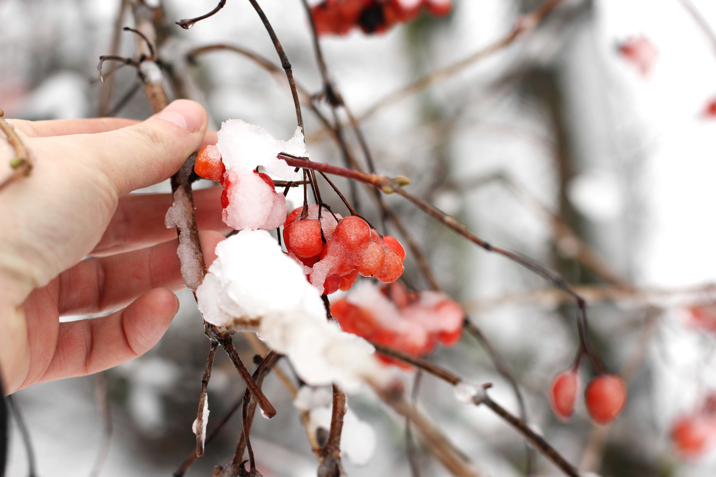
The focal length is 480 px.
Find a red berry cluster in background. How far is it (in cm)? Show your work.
Location: (401, 319)
Endpoints: (330, 310), (461, 326)
Apparent size = sqrt((461 - 330)**2 + (326 - 310)**2) = 132 px
Actual size ~ 4.2 cm
Distance from the camera = focal length * actual size / apparent size = 480 * 4.2 / 132 = 15.3 cm
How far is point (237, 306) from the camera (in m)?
0.093
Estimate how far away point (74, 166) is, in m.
0.101
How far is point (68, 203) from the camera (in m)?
0.098
